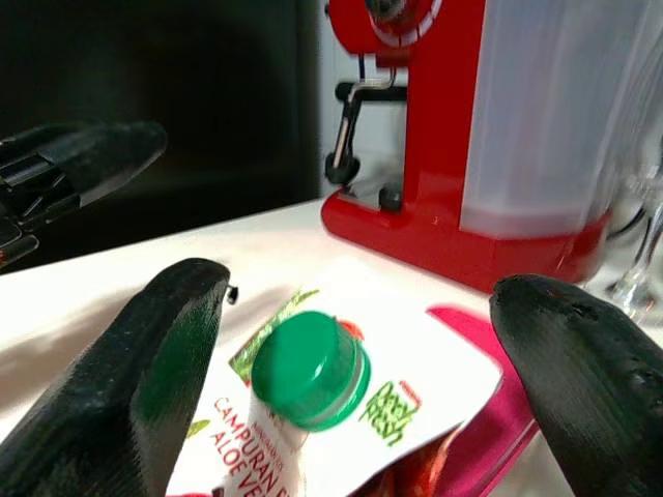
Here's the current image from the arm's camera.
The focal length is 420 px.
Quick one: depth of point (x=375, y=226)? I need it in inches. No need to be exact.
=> 16
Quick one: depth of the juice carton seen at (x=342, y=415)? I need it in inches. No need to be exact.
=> 4
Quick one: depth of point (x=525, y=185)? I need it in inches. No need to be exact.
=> 12
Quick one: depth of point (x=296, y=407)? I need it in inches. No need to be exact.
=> 4
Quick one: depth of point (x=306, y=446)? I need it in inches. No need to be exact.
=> 4
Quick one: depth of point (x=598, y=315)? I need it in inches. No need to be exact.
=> 3
